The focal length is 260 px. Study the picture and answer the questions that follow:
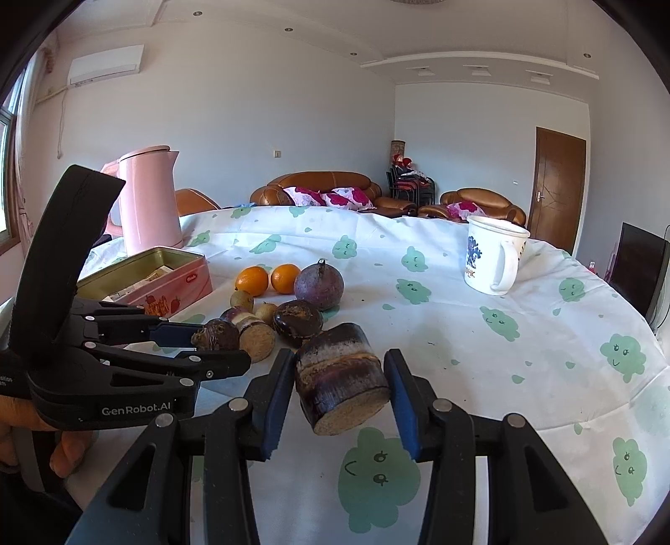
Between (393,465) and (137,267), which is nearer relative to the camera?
(393,465)

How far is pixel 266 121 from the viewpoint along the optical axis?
97.28 inches

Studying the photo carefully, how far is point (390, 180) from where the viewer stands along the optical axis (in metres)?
3.993

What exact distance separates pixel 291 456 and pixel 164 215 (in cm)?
50.1

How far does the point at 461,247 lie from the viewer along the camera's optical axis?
40.9 cm

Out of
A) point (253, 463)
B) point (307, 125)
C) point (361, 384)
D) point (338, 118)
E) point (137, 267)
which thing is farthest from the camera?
point (338, 118)

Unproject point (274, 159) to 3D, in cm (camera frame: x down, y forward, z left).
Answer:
(-155.1, 274.9, 75.8)

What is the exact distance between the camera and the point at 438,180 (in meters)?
3.903

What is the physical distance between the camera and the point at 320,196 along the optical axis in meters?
2.647

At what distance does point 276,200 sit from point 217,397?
2631 millimetres

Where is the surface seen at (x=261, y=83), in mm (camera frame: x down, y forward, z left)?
(-2385, 2187, 896)

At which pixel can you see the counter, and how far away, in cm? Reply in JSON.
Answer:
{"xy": [460, 335], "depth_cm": 23.4}

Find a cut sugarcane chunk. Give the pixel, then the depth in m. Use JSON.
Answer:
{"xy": [341, 384], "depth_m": 0.090}

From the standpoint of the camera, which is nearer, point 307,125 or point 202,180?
point 202,180

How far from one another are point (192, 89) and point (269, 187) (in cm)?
147.8

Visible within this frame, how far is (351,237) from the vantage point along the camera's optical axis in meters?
0.460

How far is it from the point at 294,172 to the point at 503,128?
333.9cm

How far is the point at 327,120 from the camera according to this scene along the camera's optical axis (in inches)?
119.96

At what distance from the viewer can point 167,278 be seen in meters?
0.238
